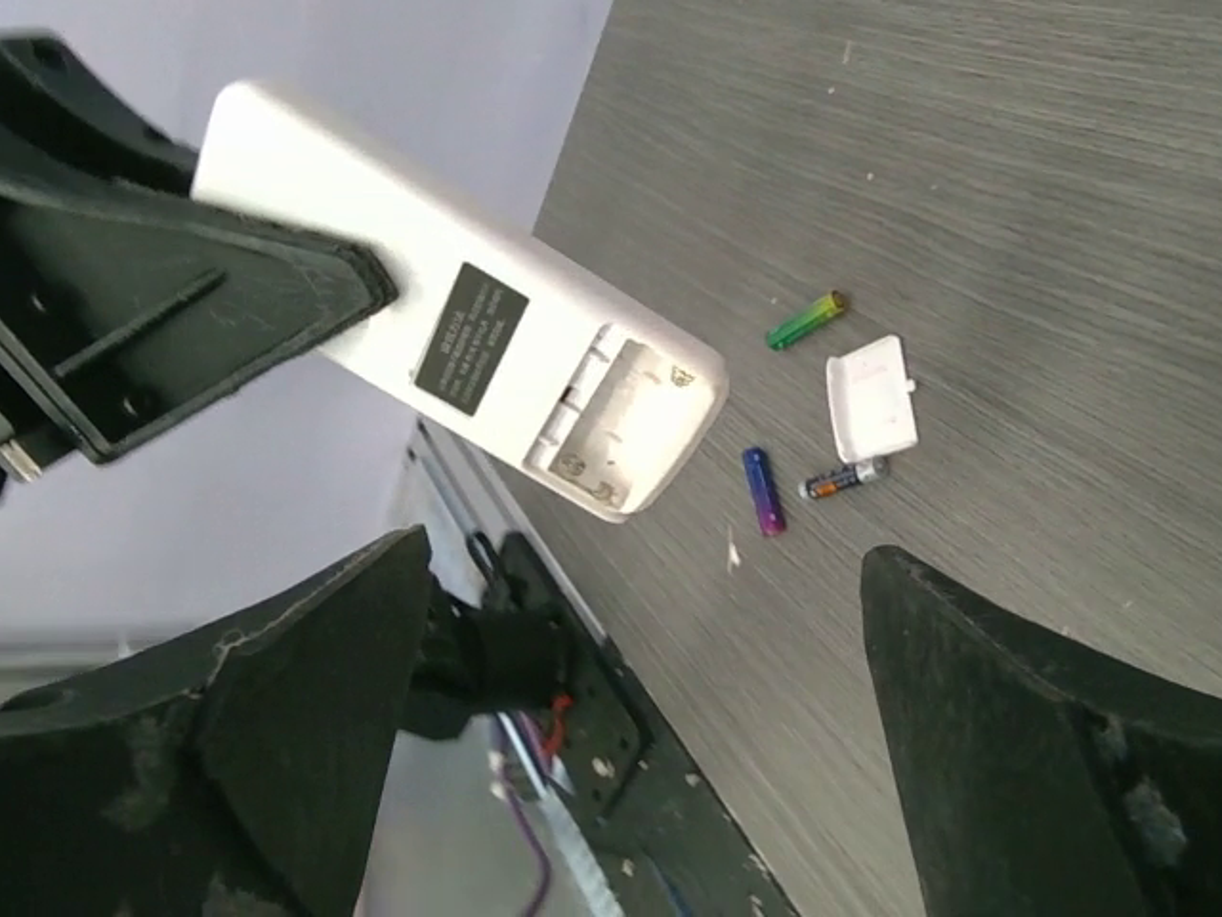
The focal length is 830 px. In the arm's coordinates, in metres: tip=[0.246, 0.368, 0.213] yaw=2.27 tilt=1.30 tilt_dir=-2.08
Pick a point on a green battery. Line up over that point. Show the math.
Green battery: pixel (829, 306)
Where the gripper would land: (1126, 604)
Offset right in the image ~ -0.103 m
Offset up in the image ~ 0.137 m
Image right, in the arm's axes = (cos(yaw), sin(yaw)) = (cos(2.27), sin(2.27)) = (-0.644, 0.765)
Image up, in the arm's axes = (-sin(yaw), cos(yaw)) = (-0.765, -0.644)
Move = offset right * image right + offset up * image up = -0.103 * (-0.644, 0.765) + 0.137 * (-0.765, -0.644) = (-0.038, -0.167) m
Target = tip + move = (0.246, 0.368) + (-0.038, -0.167) = (0.208, 0.201) m
Distance to move = sqrt((-0.038)**2 + (-0.167)**2) = 0.171 m
Lined up to begin with (within 0.02 m)? 0.171 >= 0.02, so no
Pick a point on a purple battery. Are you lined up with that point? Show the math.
Purple battery: pixel (757, 469)
Where the gripper would land: (1126, 604)
Offset right in the image ~ -0.156 m
Offset up in the image ~ 0.072 m
Image right, in the arm's axes = (cos(yaw), sin(yaw)) = (cos(2.27), sin(2.27)) = (-0.644, 0.765)
Image up, in the arm's axes = (-sin(yaw), cos(yaw)) = (-0.765, -0.644)
Move = offset right * image right + offset up * image up = -0.156 * (-0.644, 0.765) + 0.072 * (-0.765, -0.644) = (0.045, -0.166) m
Target = tip + move = (0.246, 0.368) + (0.045, -0.166) = (0.291, 0.202) m
Distance to move = sqrt(0.045**2 + (-0.166)**2) = 0.172 m
Lined up (within 0.02 m)? 0.172 >= 0.02, so no
